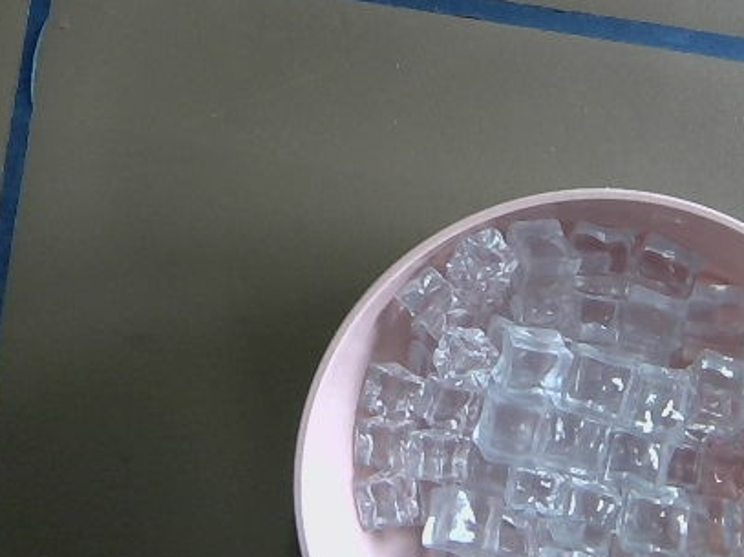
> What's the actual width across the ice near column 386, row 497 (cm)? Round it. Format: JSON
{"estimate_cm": 2}
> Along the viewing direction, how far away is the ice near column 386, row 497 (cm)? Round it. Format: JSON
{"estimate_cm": 33}
